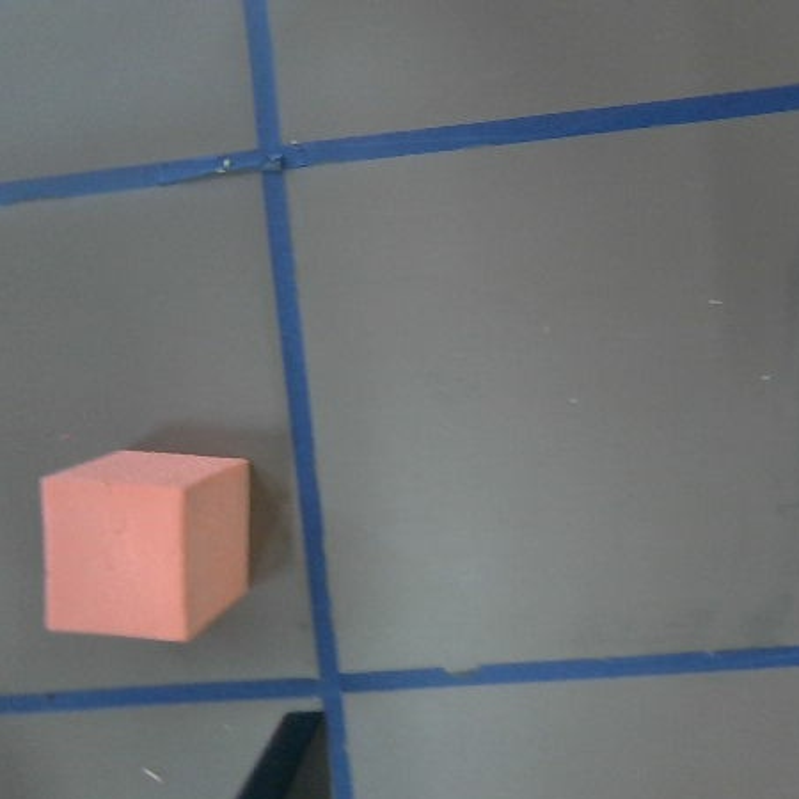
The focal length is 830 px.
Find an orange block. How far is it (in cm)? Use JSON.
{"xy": [144, 528], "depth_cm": 31.0}
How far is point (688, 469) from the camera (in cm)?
35.5
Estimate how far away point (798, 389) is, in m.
0.347
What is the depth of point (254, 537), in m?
0.374
